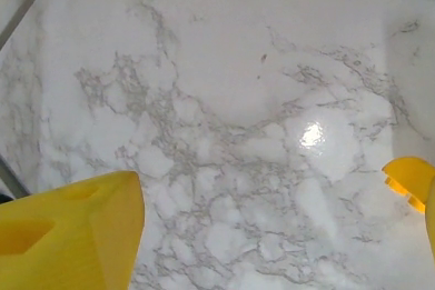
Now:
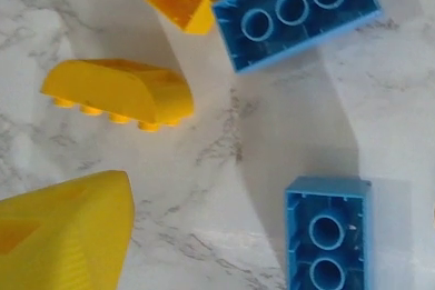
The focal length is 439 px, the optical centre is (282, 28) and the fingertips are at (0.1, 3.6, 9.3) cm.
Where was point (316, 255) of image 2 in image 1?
out of view
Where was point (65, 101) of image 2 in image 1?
[399, 186]
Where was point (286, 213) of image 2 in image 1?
out of view
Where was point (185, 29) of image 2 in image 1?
out of view
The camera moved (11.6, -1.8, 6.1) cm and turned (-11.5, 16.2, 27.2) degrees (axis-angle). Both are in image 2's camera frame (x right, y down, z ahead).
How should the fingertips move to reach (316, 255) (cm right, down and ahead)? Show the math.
Match in image 1: out of view, so can't triangulate
Depth ~ 16.8 cm
Right of the camera = (x - centre x) * depth / focal length = (316 - 282) * 16.8 / 439 = 1.3 cm
Down from the camera = (y - centre y) * depth / focal length = (255 - 28) * 16.8 / 439 = 8.7 cm
Offset = (right, down, depth) - fingertips = (1.3, 8.7, 16.8) - (0.1, 3.6, 9.3) = (1.2, 5.1, 7.5) cm
Between the fingers? no
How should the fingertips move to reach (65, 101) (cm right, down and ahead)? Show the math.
Match in image 1: (399, 186)
Lens distortion: small
Corrected for the turn = (399, 186) rotated by (11.5, -16.2, -27.2) degrees = (308, 53)
Shift in x = 308 - 65 = 243 px
Pixels from centre = 308 - 282 = 26 px
Depth = (focal length * move right - pixels from centre * move ahead) / shift = (439 * 11.6 - 26 * 6.1) / 243 = (5092.4 - 158.6) / 243 = 4933.8 / 243 = 20.3 cm
Right of the camera = (x - centre x) * depth / focal length = (65 - 282) * 20.3 / 439 = -10.0 cm
Down from the camera = (y - centre y) * depth / focal length = (101 - 28) * 20.3 / 439 = 3.4 cm
Offset = (right, down, depth) - fingertips = (-10.0, 3.4, 20.3) - (0.1, 3.6, 9.3) = (-10.1, -0.2, 11.0) cm
Between the fingers? no
